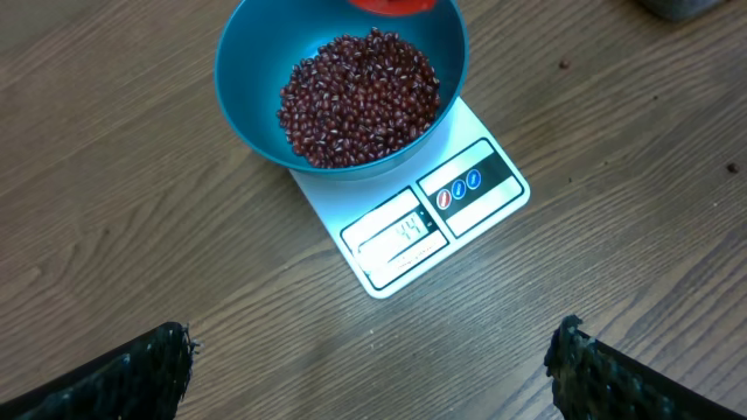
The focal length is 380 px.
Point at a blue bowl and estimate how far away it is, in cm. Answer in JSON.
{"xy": [276, 30], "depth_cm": 29.3}
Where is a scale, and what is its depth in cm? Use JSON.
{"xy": [400, 216], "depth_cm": 29.9}
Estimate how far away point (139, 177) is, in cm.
35.6
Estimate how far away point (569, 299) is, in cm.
28.8
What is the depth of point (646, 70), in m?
0.330
